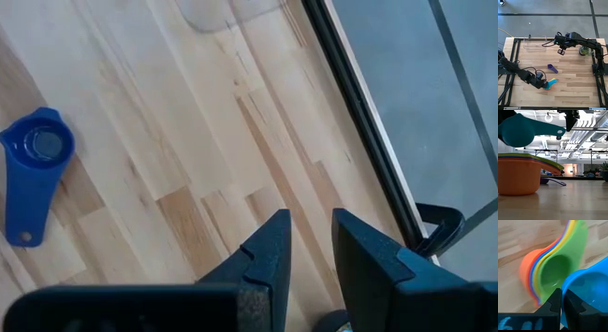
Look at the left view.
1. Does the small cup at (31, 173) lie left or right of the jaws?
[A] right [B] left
B
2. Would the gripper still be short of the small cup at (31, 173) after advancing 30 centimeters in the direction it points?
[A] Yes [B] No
B
